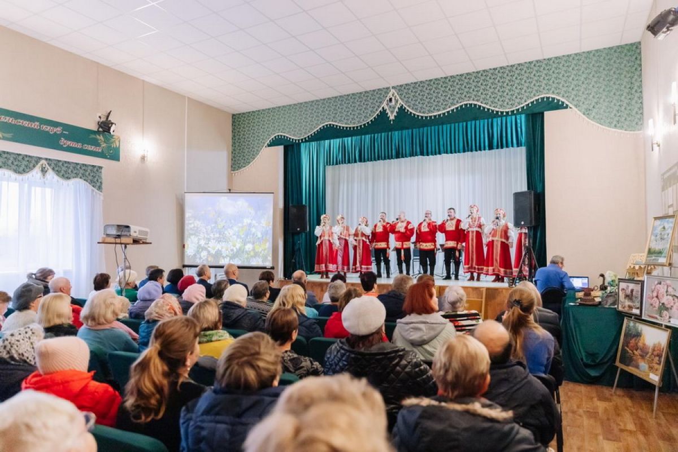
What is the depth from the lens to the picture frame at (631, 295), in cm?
431.2
